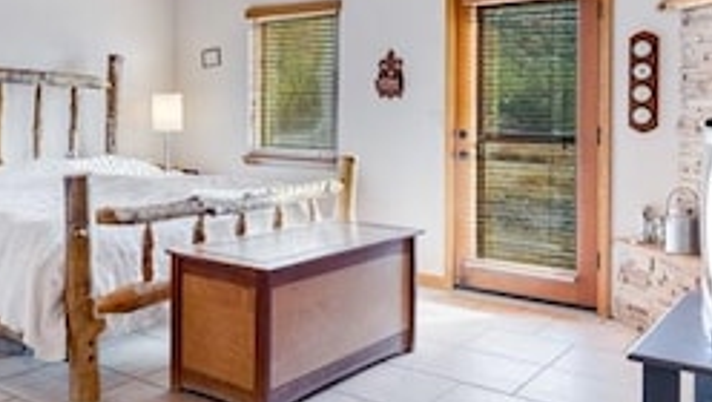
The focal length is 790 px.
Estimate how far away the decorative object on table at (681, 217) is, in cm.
426.6
